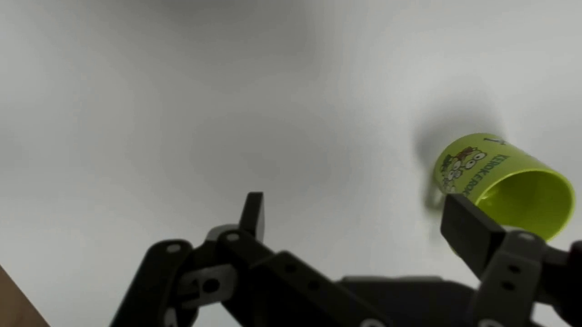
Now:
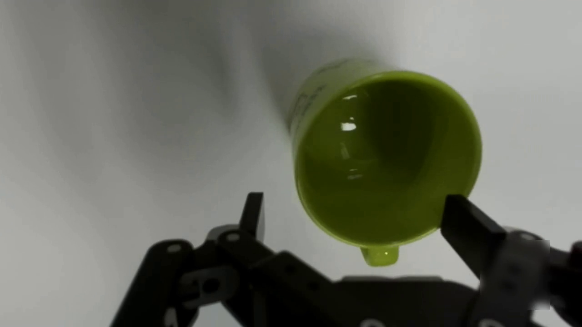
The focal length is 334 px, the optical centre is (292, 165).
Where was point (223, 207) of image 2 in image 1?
[393, 216]
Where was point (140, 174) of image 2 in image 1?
[341, 203]
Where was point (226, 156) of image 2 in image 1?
[395, 184]
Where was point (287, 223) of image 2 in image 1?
[436, 221]
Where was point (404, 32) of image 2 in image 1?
[511, 92]
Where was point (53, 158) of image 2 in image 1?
[290, 200]
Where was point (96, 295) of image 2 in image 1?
hidden
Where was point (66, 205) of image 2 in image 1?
[296, 227]
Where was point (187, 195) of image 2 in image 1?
[370, 212]
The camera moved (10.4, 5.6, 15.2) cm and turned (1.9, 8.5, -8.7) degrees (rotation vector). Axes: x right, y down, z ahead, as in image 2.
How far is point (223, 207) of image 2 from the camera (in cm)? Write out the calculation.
In image 1: (393, 216)
Lens distortion: small
Without the rotation = (393, 216) rotated by (-1.9, -8.5, 8.7) degrees = (332, 236)
Shift in x = 332 - 223 = 109 px
Pixels from centre = 332 - 292 = 40 px
Depth = (focal length * move right - pixels from centre * move ahead) / shift = (334 * 10.4 - 40 * 15.2) / 109 = (3473.6 - 608) / 109 = 2865.6 / 109 = 26.3 cm
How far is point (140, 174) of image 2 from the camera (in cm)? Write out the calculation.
In image 1: (341, 203)
Lens distortion: small
Without the rotation = (341, 203) rotated by (-1.9, -8.5, 8.7) degrees = (284, 217)
Shift in x = 284 - 140 = 144 px
Pixels from centre = 284 - 292 = -8 px
Depth = (focal length * move right - pixels from centre * move ahead) / shift = (334 * 10.4 - (-8) * 15.2) / 144 = (3473.6 - (-121.6)) / 144 = 3595.2 / 144 = 25.0 cm
